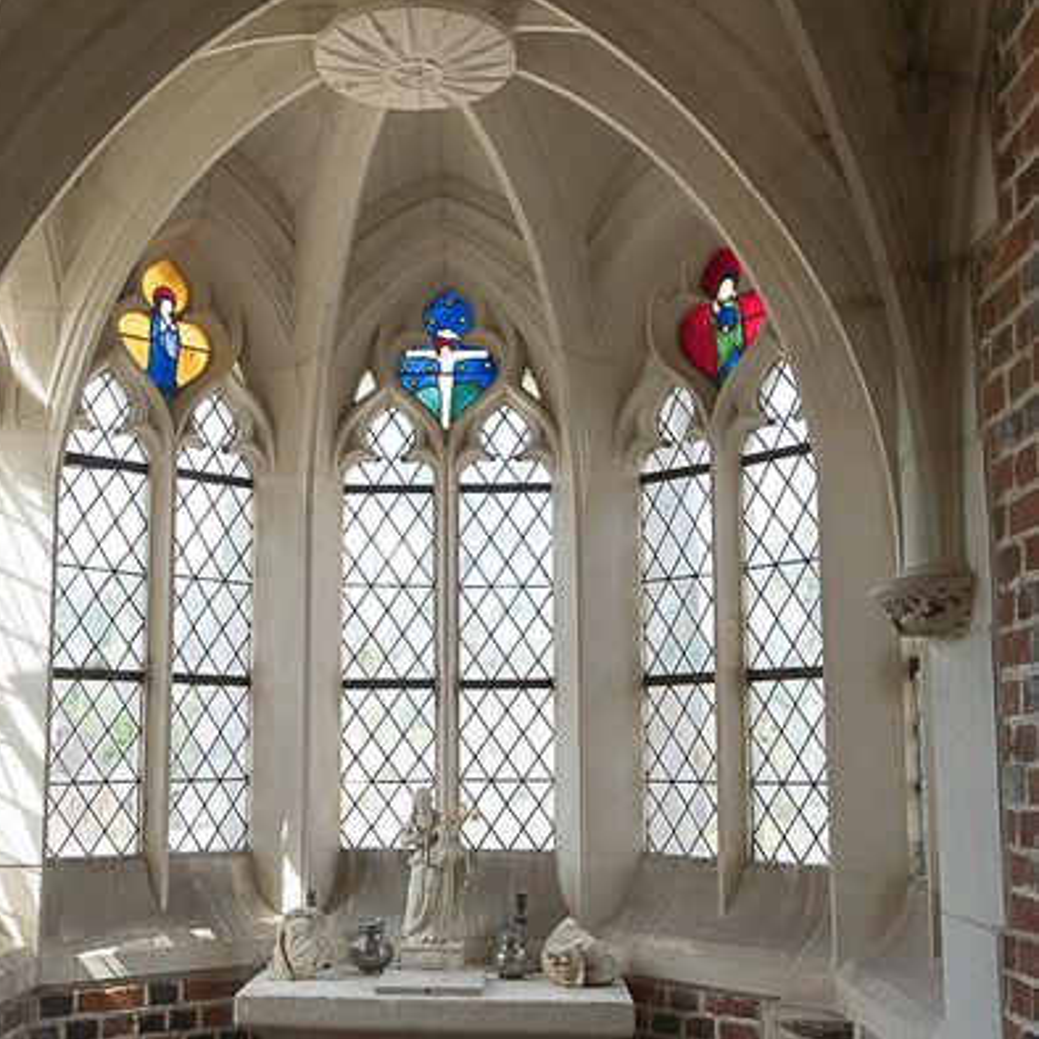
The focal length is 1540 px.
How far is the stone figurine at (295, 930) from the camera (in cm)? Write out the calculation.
Opposite edges: (309, 891), (306, 979)
Physical size ≈ 39.0 cm
Size in the image = √((309 - 306)² + (979 - 891)²) = 88 px
Depth = focal length × physical size / size in the image = 1540 × 39.0 / 88 = 682.5 cm
